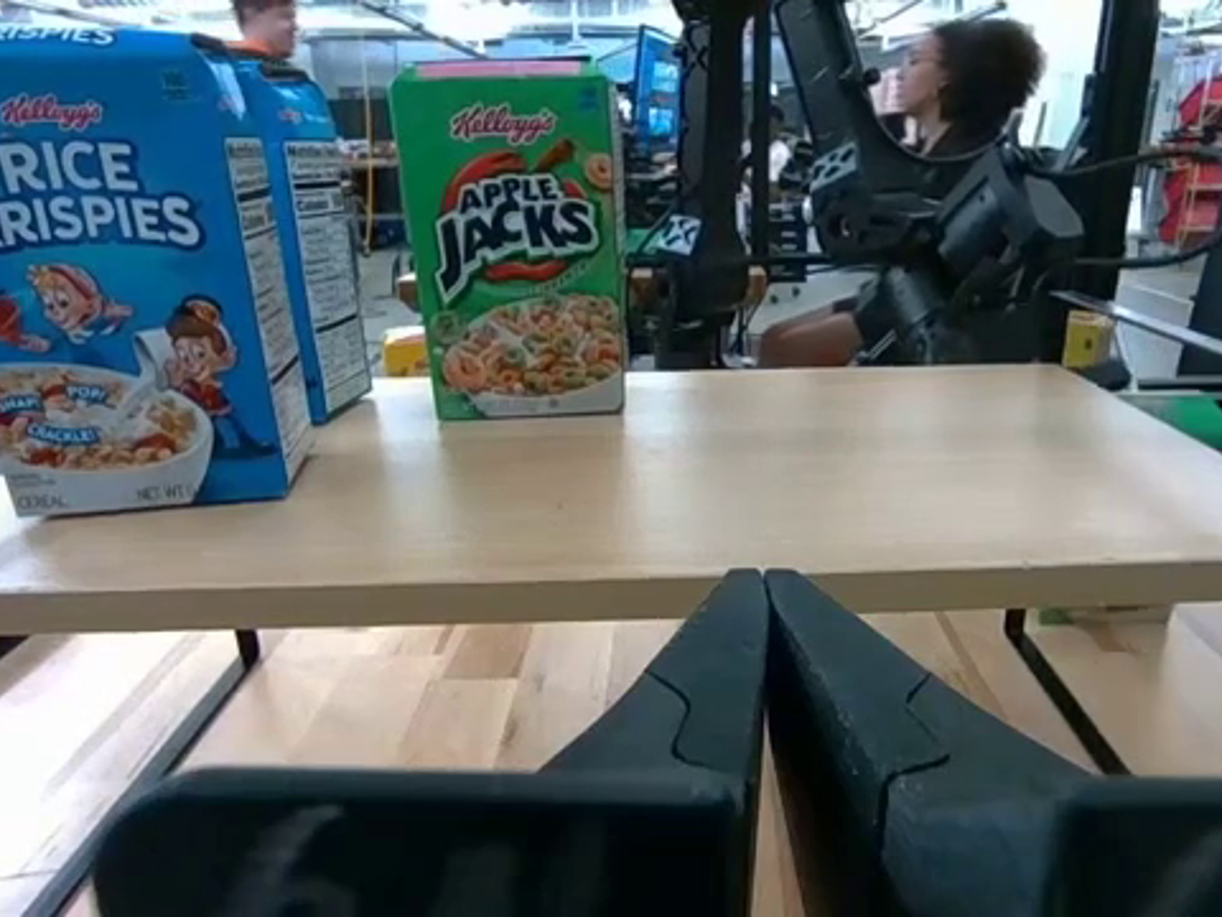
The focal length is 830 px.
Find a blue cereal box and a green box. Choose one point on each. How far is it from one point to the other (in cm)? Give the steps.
Blue cereal box: at (70, 131), depth ≈ 20.1 cm
Green box: at (505, 123), depth ≈ 27.3 cm
Difference in the image plane ≈ 9.6 cm
Depth difference = 27.3 - 20.1 = 7.2 cm
Distance = sqrt(difference in the image plane^2 + depth difference^2) = sqrt(9.6^2 + 7.2^2) = 12.0 cm
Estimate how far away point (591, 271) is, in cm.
29.5
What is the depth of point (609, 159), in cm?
28.2
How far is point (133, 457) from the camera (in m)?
0.23
